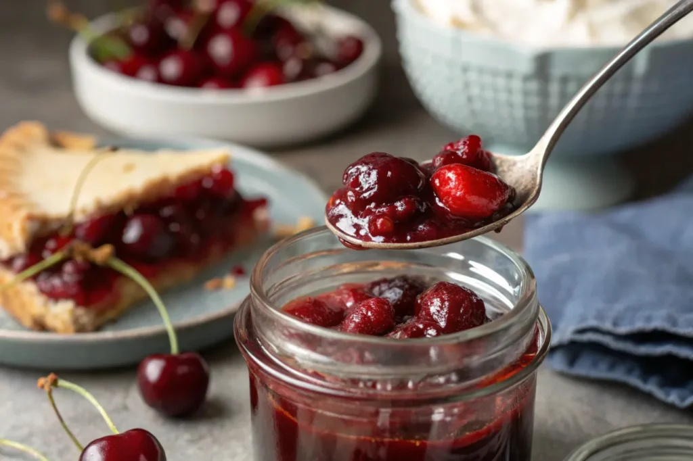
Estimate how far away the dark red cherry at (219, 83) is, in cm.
84.4
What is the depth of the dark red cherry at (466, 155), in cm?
59.5
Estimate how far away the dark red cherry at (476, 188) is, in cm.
56.3
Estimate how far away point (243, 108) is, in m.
0.836
